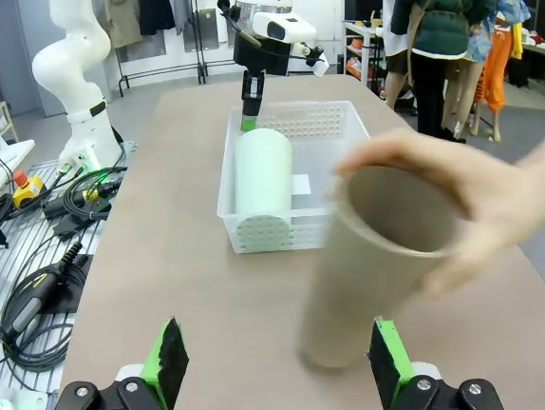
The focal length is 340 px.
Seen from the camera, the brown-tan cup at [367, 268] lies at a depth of 0.188m.
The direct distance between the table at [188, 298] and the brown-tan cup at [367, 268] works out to 0.248m.
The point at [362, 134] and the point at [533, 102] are 4.291m apart.
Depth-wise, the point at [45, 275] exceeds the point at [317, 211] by 0.149m.
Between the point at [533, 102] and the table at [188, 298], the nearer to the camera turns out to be the table at [188, 298].
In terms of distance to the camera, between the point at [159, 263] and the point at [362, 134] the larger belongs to the point at [362, 134].
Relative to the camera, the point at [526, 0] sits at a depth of 3.270m.
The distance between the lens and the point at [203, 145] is 0.674m.
